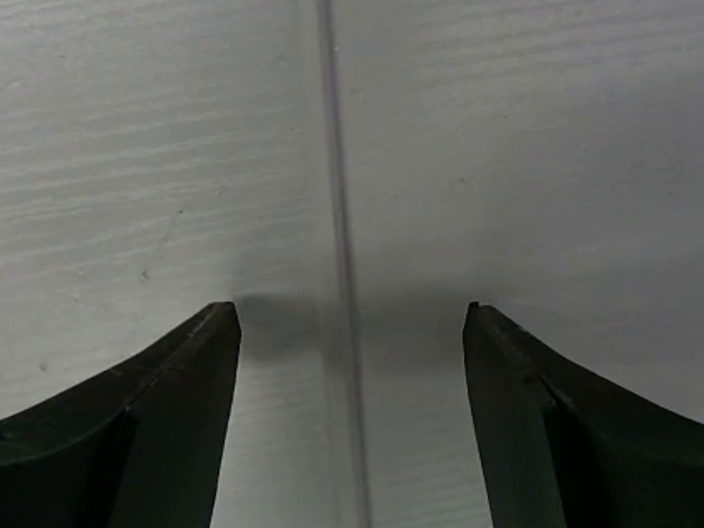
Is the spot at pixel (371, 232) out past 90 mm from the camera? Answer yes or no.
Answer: Yes
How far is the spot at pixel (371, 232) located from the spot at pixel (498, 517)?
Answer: 64 mm
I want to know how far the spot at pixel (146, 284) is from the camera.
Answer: 154 mm
